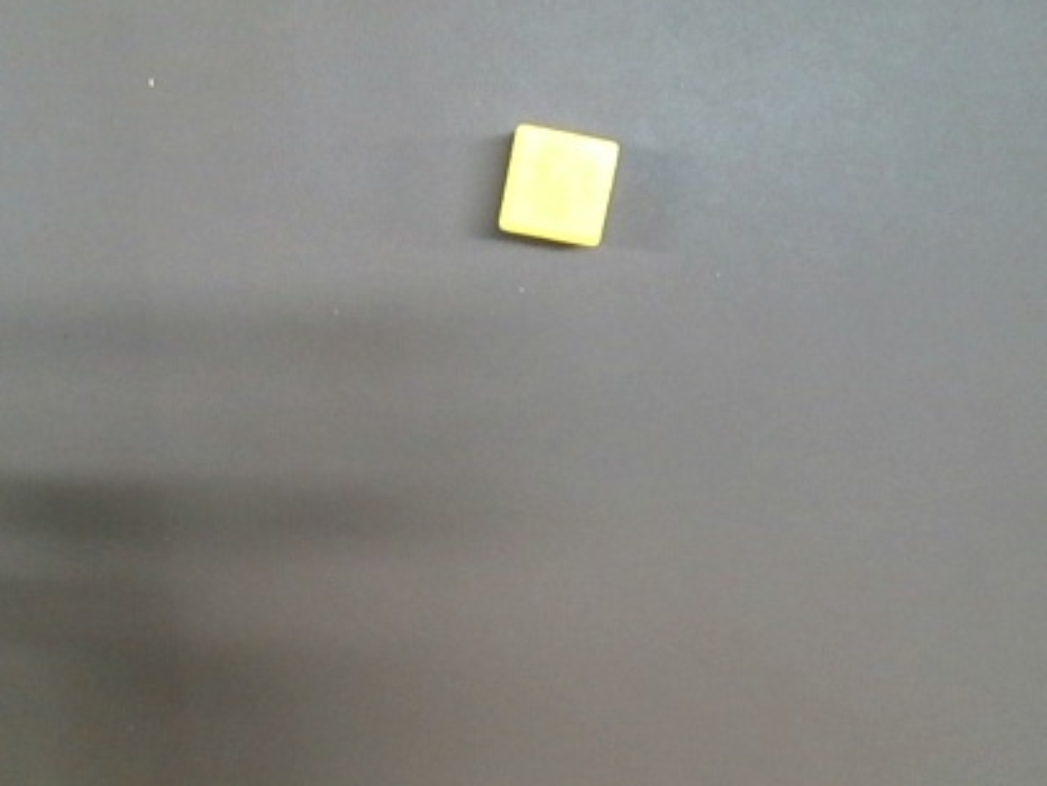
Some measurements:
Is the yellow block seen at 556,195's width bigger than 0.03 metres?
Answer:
yes
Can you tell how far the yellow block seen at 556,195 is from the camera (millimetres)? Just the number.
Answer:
475
